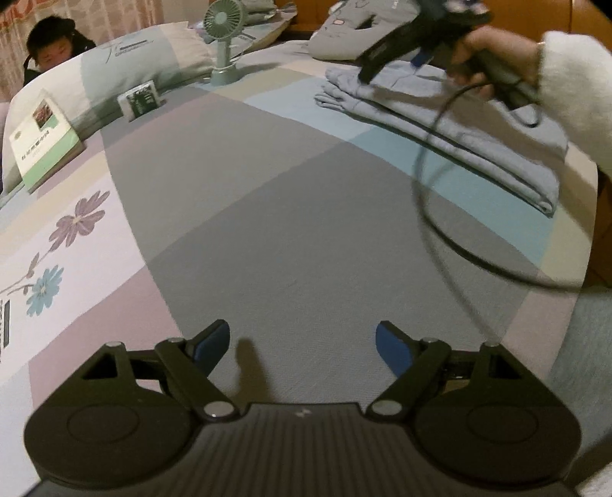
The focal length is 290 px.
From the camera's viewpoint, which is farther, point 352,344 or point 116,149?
point 116,149

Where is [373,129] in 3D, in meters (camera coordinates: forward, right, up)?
(0.317, 0.086, 0.159)

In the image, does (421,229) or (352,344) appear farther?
(421,229)

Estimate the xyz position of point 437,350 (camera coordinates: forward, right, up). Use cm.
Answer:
(8.6, 4.6, -3.1)

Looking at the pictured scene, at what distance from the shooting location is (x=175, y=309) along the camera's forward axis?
19.0 centimetres

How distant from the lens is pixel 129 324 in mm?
184

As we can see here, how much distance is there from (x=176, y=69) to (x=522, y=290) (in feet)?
2.474

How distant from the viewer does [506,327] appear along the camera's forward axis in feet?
0.513

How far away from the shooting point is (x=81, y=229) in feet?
0.879

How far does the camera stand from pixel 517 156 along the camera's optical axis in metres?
0.223

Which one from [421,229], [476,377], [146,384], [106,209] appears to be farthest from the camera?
[106,209]

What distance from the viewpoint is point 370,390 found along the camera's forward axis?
14.7 cm

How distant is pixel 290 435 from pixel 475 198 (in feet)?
0.861

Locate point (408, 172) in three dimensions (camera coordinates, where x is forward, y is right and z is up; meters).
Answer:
(0.260, 0.104, 0.084)

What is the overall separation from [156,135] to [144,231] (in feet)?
0.788

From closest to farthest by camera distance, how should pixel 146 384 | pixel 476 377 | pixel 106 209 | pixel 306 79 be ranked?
pixel 476 377, pixel 146 384, pixel 106 209, pixel 306 79

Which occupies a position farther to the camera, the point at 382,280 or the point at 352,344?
the point at 382,280

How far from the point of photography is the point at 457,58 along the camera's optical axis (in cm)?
20.0

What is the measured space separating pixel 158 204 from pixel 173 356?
0.772ft

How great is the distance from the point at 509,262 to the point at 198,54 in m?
0.750

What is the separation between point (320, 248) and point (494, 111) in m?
0.316

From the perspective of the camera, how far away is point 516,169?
21.3cm

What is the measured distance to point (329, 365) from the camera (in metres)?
0.159
